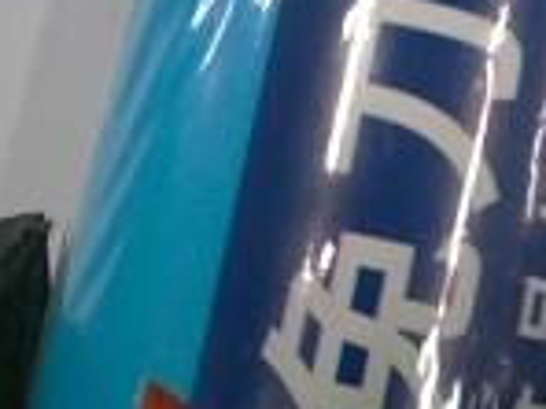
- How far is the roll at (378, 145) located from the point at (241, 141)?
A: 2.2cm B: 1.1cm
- B
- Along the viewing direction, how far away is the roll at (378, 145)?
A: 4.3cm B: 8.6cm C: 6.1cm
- C
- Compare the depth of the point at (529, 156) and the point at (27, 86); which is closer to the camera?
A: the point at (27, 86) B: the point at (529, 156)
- B
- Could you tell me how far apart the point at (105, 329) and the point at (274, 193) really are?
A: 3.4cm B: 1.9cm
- B
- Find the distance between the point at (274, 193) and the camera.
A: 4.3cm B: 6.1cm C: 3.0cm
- B
